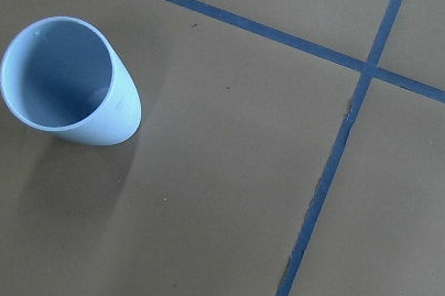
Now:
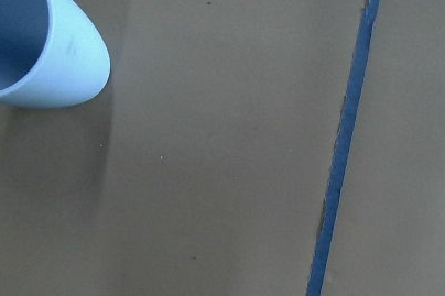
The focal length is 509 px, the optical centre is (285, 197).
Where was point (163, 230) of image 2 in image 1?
[154, 258]
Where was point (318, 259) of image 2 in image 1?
out of view
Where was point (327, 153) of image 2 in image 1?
[299, 220]
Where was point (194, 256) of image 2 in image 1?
[175, 285]
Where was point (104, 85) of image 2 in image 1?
[132, 134]
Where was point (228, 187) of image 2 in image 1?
[214, 233]
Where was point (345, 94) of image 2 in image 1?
[321, 176]
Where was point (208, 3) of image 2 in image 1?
[227, 88]
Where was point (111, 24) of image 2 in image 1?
[148, 89]
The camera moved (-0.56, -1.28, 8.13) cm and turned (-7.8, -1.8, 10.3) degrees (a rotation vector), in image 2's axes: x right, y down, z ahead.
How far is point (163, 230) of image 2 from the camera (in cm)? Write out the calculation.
Same point in image 1: (154, 258)
Lens distortion: small
With the camera's turn undone = (154, 258) rotated by (7.8, 1.8, -10.3) degrees = (179, 209)
Parallax in y = 209 - 230 = -21 px
Pixels from centre = 209 - 197 = 12 px
Depth = (focal length * move down - pixels from centre * move ahead) / parallax = (509 * (-1.28) - 12 * 8.13) / (-21) = (-651.52 - 97.56) / (-21) = -749.08 / (-21) = 35.7 cm
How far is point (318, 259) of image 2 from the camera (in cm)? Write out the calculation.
Same point in image 1: out of view, so can't triangulate
Estimated depth: about 35.2 cm
